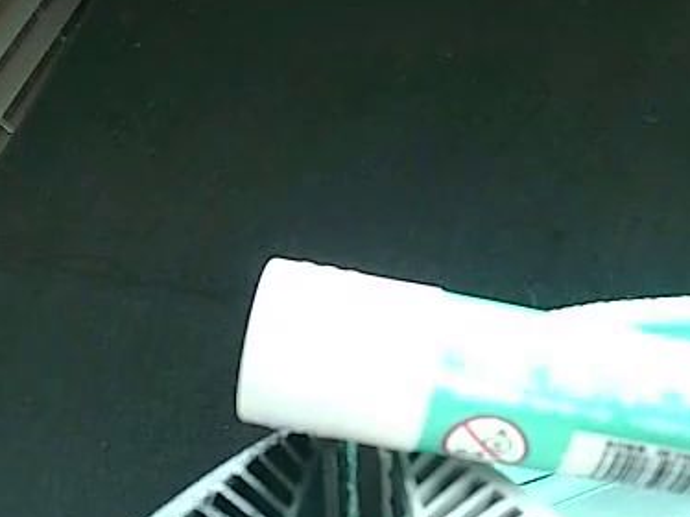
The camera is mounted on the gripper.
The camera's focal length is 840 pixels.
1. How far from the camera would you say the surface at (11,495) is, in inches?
15.7 in, roughly.
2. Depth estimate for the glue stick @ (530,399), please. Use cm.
About 10.4 cm.
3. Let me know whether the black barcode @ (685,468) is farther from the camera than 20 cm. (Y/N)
N.
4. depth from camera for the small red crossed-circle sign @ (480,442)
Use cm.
10.5 cm or so.
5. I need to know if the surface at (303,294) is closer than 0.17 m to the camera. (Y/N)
Y.
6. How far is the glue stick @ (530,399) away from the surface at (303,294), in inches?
My estimate is 1.3 in.
